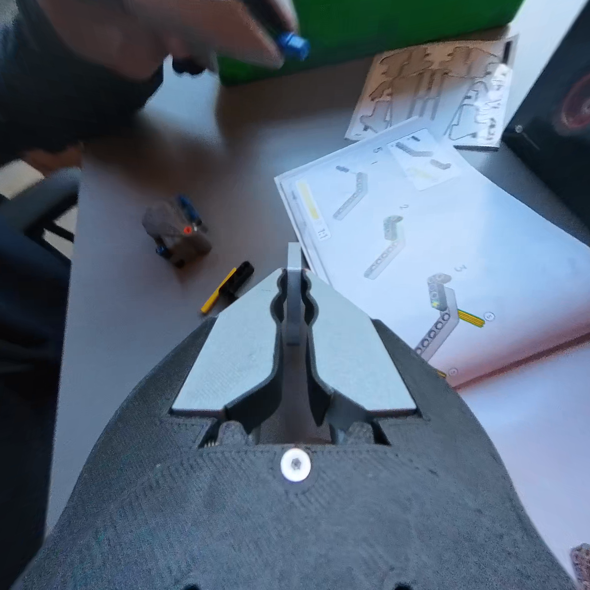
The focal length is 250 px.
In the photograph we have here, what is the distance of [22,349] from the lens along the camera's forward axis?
22.5 cm

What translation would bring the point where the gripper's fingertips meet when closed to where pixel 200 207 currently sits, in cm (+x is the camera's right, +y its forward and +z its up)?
(-8.2, 6.3, 6.2)

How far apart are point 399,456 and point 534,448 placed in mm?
122

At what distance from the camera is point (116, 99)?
0.819 ft

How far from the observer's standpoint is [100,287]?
209mm

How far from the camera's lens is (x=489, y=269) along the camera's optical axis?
131mm

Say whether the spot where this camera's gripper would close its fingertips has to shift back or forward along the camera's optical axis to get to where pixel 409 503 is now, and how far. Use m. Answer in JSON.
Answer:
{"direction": "back", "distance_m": 0.108}

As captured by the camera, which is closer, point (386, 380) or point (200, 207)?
point (386, 380)

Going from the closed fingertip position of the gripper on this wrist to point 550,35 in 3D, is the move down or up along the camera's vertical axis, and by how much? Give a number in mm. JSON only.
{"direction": "up", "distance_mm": 195}

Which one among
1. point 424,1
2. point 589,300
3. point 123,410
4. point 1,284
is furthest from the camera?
point 1,284

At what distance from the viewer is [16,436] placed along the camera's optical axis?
20.6cm

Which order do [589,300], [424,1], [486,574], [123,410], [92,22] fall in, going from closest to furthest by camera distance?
1. [486,574]
2. [123,410]
3. [589,300]
4. [92,22]
5. [424,1]

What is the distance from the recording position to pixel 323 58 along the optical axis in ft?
0.771

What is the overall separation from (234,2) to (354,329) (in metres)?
0.129

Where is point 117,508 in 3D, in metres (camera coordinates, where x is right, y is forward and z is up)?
(-0.031, 0.044, -0.038)

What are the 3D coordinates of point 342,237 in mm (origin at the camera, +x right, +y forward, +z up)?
(33, 174, 40)

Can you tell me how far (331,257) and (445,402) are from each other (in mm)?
117

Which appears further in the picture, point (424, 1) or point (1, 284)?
point (1, 284)

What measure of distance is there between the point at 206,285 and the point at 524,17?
34.8 cm

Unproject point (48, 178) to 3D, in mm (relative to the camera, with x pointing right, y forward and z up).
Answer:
(-398, 400, 188)

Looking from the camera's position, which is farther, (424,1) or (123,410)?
(424,1)

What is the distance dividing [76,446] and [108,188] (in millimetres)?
228

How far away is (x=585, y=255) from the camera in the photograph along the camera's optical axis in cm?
12.0

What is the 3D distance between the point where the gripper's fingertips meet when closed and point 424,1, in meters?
0.246

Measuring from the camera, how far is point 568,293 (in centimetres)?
11.6

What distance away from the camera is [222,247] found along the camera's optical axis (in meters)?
0.198

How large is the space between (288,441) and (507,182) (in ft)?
0.718
